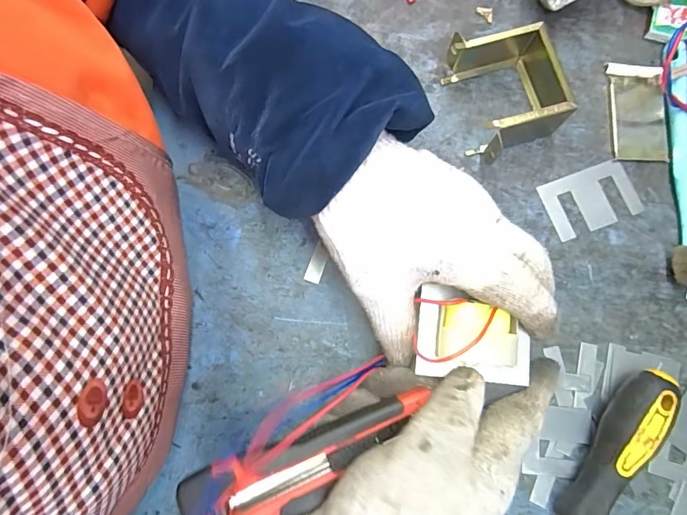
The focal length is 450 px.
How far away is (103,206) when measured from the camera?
0.203 meters

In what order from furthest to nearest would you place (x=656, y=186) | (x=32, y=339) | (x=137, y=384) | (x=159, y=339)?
1. (x=656, y=186)
2. (x=159, y=339)
3. (x=137, y=384)
4. (x=32, y=339)

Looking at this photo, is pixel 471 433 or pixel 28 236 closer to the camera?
pixel 28 236

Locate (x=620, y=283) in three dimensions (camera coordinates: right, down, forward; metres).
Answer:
(0.195, 0.018, 0.313)

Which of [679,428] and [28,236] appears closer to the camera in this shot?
[28,236]

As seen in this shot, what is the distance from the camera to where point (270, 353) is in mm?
305

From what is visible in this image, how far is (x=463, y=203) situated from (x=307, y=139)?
9.1 cm

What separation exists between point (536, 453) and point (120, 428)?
0.821 feet

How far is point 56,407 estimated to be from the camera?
0.489ft

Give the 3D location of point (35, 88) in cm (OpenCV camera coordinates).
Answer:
(-11.8, -6.5, 17.1)

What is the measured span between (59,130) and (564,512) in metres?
0.335

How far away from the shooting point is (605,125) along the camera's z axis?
33.4 centimetres

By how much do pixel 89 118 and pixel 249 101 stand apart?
7.7 cm

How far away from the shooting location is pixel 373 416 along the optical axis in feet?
0.797

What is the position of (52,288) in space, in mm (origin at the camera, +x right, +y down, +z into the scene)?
(-107, 11, 163)

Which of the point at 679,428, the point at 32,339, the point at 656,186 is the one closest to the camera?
the point at 32,339

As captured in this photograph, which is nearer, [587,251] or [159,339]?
[159,339]

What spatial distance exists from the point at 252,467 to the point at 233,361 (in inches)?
3.46

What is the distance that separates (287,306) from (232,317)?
3.9 cm

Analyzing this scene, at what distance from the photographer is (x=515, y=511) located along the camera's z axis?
0.940 feet

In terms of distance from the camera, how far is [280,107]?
0.234m

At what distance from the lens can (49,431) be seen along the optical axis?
0.147m

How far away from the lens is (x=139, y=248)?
0.220m
